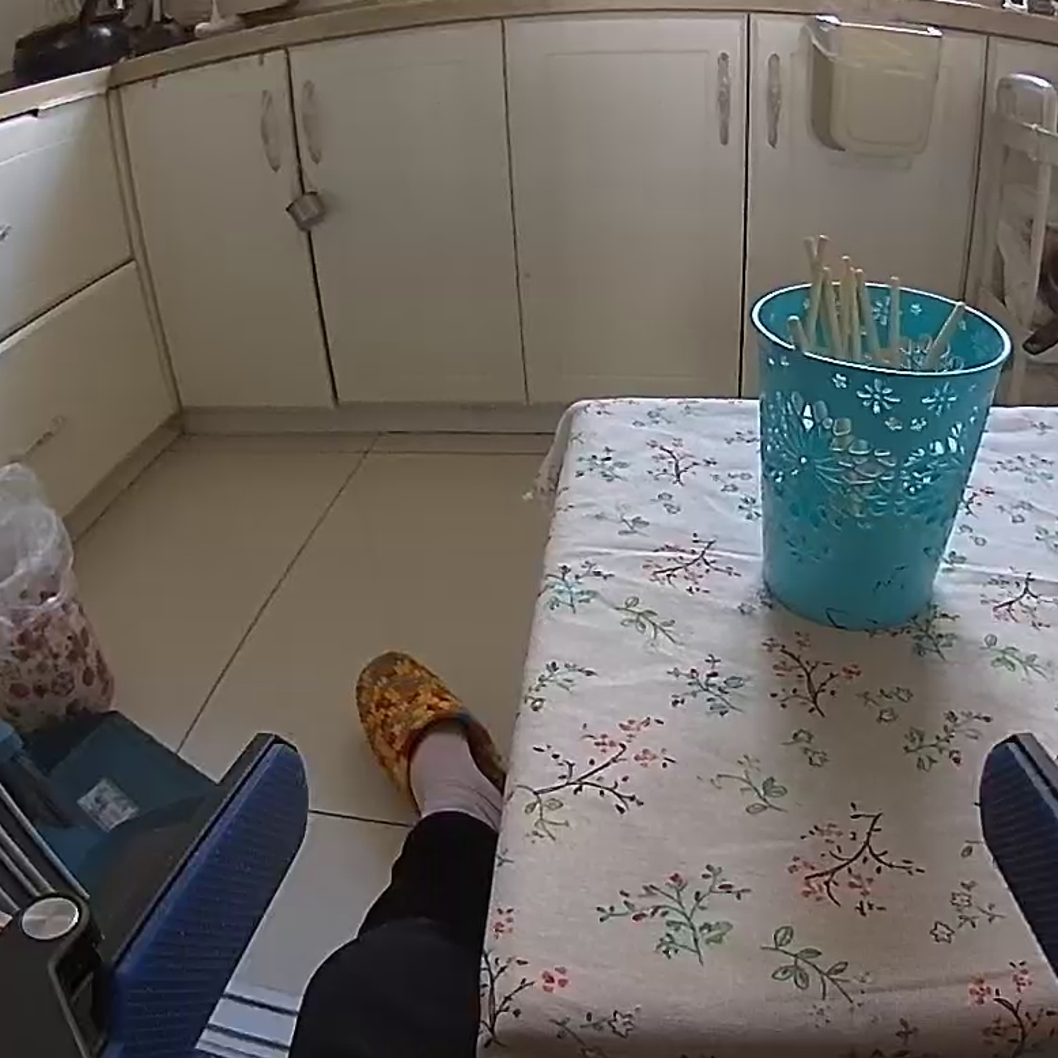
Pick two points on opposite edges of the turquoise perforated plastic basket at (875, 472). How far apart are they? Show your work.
Real size ≈ 10.7 cm
Opposite edges: (760, 447), (967, 477)
Size in the image = √((967 − 760)² + (477 − 447)²) = 209 px
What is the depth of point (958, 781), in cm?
35.3
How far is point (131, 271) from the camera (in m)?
1.306
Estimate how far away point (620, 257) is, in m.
1.303
